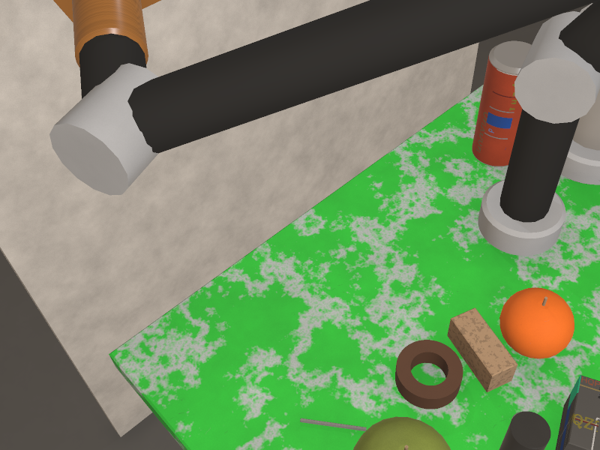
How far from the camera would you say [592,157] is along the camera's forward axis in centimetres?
70.9

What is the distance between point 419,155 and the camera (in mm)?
775

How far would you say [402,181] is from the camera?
749mm

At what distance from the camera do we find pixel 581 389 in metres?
0.520

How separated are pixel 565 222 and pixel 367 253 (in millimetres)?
208

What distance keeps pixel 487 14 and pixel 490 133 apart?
0.324m

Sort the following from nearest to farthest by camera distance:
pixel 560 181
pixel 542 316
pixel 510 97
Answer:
pixel 542 316
pixel 510 97
pixel 560 181

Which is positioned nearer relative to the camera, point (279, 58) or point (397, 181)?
point (279, 58)

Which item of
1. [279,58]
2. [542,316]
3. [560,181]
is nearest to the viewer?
[279,58]

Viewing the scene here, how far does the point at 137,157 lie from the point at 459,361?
32.4cm

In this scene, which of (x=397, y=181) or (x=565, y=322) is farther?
(x=397, y=181)

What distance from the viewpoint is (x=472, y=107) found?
82.3 cm

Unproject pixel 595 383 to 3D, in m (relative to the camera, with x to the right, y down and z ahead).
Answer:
(0.229, 0.123, 0.523)

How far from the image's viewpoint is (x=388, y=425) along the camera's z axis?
1.637 ft

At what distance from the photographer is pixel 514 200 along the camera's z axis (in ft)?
2.111

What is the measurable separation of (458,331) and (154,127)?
1.047 ft

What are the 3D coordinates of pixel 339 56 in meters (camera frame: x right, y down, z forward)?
(0.024, -0.105, 0.420)

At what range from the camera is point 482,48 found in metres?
1.970

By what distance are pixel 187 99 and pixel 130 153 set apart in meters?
0.051

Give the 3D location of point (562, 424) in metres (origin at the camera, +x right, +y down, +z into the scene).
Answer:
(0.212, 0.161, 0.545)

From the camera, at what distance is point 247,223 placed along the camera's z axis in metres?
1.161

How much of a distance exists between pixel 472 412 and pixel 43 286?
60.5 cm

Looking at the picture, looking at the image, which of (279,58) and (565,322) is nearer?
(279,58)
